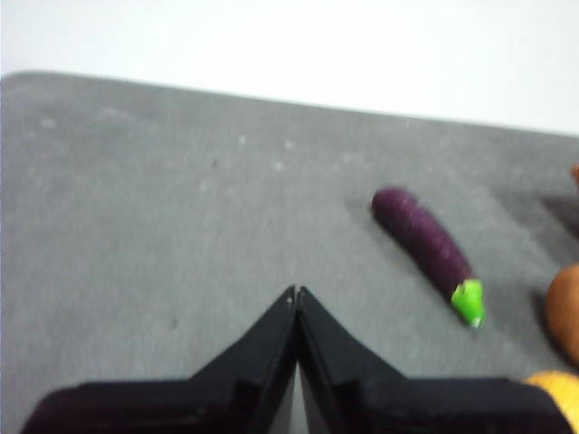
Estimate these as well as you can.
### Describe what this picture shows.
A dark gripper reaches over a speckled grey surface with a purple and green eggplant, and brown and yellow objects partly in view at the right edge.

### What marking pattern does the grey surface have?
Small scattered light flecks

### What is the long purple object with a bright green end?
An eggplant

### Relative to the camera, is the eggplant at pixel (430, 252) farther off than the spot at pixel (565, 312)? Write 1 for yes and 0 for no.
1

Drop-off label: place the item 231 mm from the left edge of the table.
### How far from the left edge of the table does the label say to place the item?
231 mm

